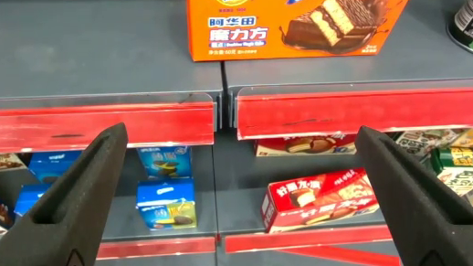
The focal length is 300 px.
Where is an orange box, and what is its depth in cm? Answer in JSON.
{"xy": [258, 18], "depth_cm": 24.9}
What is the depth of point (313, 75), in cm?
27.2
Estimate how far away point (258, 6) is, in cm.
24.1
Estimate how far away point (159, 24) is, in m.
0.321
